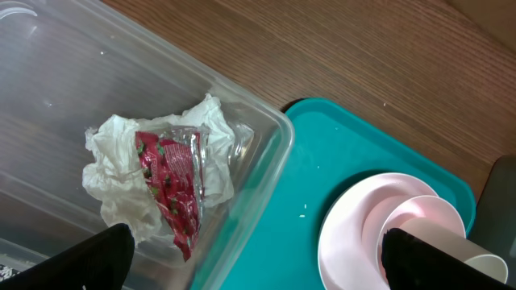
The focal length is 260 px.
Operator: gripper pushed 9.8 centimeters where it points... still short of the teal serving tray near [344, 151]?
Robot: Yes.
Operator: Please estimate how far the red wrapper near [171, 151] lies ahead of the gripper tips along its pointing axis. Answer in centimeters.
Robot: 13.9 centimeters.
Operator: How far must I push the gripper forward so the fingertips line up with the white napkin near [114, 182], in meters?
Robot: 0.135 meters.
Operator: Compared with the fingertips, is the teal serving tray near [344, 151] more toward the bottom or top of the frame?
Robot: Top.
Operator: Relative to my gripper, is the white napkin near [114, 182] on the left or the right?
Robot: Left.
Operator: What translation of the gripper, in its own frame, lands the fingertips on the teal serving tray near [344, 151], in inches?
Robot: Right 4.3 inches; down 3.1 inches; forward 8.7 inches.
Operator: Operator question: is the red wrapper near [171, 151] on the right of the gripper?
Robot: No.
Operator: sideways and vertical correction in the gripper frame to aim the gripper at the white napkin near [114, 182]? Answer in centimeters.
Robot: Left 13.7 centimeters; down 6.7 centimeters.
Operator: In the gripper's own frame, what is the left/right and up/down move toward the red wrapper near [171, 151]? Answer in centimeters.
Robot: Left 7.9 centimeters; down 3.7 centimeters.
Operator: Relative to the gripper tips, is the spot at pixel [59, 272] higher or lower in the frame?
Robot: Lower.
